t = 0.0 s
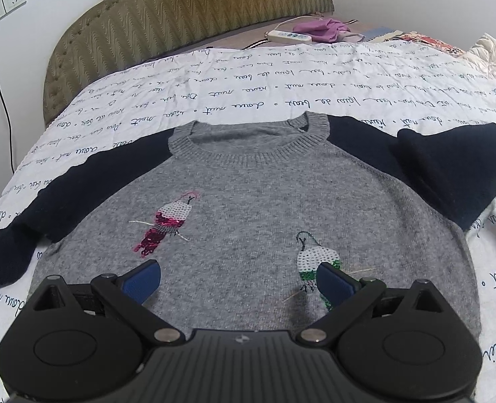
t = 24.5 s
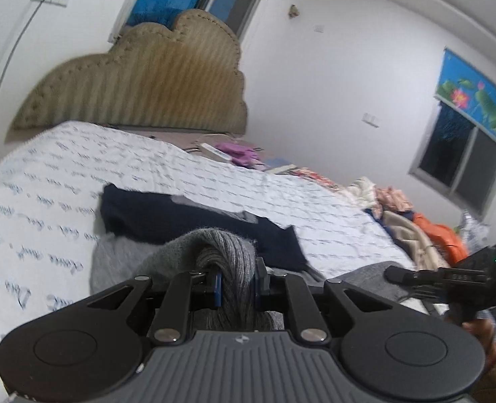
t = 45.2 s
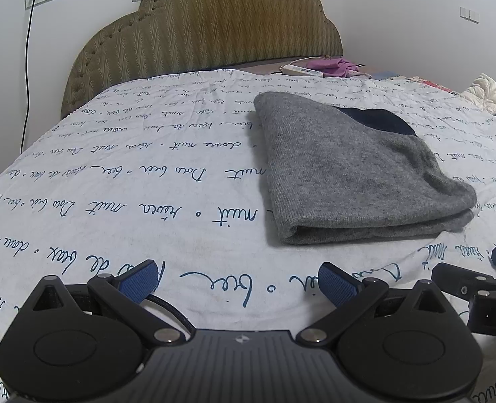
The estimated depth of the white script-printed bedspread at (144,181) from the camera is 251mm.
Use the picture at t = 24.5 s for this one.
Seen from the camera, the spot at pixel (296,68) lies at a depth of 2303mm.
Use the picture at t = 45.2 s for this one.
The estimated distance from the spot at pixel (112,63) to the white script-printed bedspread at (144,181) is 806mm.
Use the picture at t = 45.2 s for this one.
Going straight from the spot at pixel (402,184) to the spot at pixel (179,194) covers 210mm.
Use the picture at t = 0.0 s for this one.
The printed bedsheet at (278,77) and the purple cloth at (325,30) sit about 591mm from each other.
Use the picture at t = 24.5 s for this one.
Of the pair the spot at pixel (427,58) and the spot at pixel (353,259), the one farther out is the spot at pixel (427,58).
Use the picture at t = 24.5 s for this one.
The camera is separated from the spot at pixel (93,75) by 804mm.
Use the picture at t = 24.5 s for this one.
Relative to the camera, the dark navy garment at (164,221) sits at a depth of 408mm.
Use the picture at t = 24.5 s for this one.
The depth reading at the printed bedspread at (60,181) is 391mm.
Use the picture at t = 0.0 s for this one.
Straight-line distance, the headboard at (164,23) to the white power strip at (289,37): 501mm.
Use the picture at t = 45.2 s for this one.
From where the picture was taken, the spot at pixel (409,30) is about 1382mm away.
